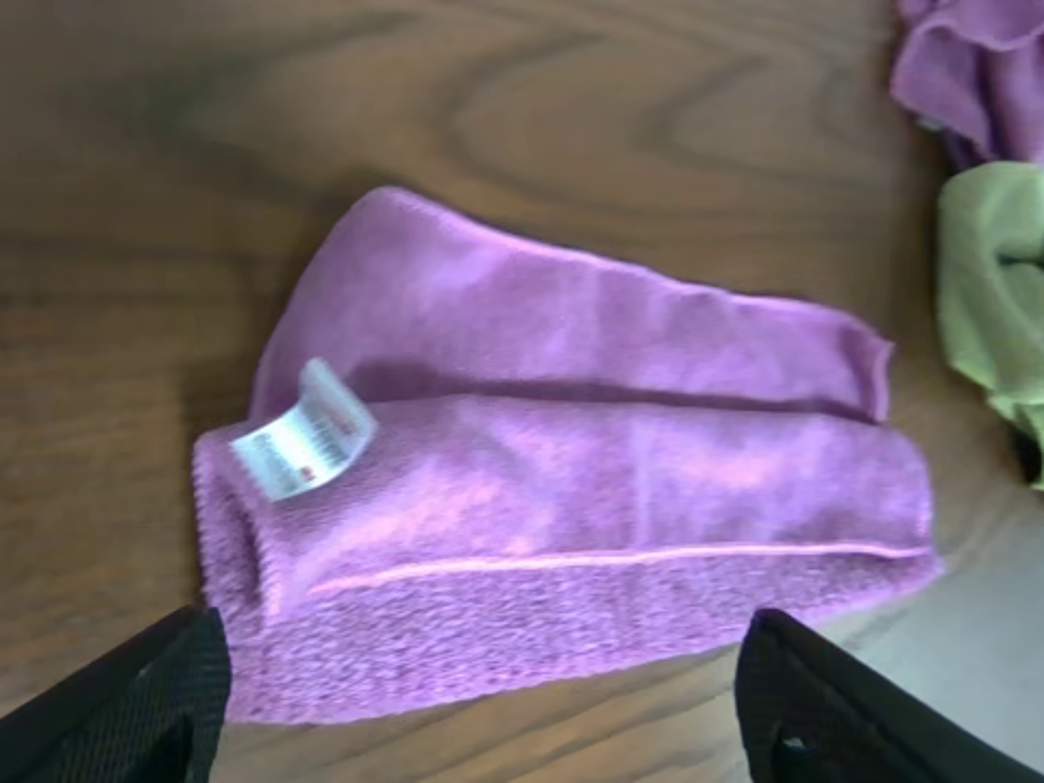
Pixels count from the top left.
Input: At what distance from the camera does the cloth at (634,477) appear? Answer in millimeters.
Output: 247
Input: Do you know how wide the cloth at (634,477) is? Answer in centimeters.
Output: 14.8
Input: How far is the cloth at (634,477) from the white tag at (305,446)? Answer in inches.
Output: 4.9
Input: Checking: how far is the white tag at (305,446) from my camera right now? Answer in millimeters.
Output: 172
